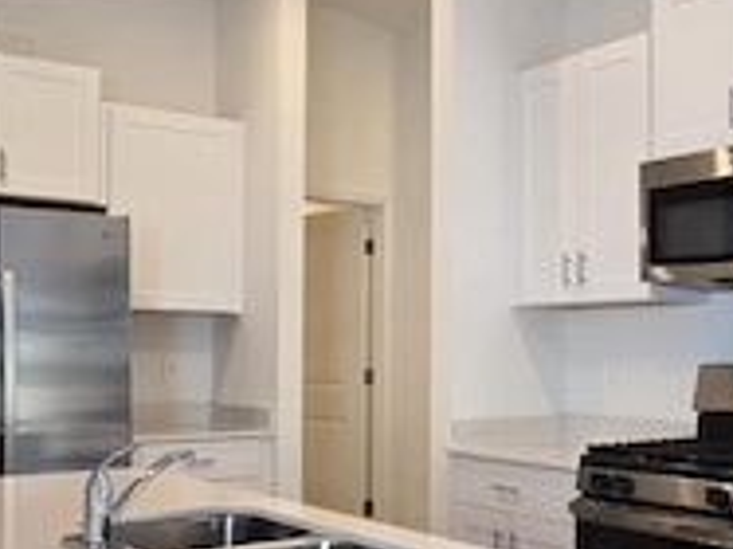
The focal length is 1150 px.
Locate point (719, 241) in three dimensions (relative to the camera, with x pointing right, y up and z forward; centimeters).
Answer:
(96, 9, 308)

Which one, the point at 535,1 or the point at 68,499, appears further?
the point at 535,1

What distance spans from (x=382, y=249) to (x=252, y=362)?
1.23 m

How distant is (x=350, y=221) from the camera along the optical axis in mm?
5923

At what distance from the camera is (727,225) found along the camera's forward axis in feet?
10.1

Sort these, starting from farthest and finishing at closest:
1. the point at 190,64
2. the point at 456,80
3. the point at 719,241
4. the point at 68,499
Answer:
1. the point at 190,64
2. the point at 456,80
3. the point at 719,241
4. the point at 68,499

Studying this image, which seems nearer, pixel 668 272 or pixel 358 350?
pixel 668 272

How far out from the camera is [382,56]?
5.69 m

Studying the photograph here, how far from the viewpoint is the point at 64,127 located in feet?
14.4

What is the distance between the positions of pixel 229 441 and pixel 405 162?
192cm

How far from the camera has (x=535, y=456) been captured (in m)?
3.32

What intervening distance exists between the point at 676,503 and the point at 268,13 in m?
2.71

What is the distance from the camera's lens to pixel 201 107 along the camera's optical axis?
16.7ft

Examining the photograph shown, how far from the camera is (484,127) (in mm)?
3898

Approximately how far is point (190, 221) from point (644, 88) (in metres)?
2.01

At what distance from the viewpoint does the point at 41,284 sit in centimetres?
394

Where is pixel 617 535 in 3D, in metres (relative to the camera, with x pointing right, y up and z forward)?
(0.66, -0.68, 2.93)

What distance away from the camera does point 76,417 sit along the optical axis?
398 cm

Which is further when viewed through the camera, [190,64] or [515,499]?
[190,64]

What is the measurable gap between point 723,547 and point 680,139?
119 cm

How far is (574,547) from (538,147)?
4.57ft

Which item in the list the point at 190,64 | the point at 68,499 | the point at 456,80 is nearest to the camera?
the point at 68,499

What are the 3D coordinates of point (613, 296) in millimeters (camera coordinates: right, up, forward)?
(773, -70, 3543)
